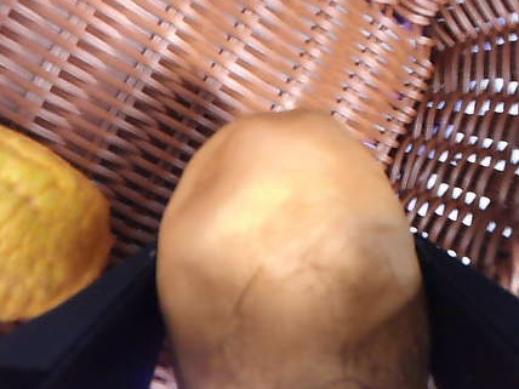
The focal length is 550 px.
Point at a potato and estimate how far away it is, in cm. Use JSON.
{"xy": [287, 274], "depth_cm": 9.6}
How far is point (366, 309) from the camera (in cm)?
9.8
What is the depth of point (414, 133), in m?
0.240
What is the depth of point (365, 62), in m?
0.231
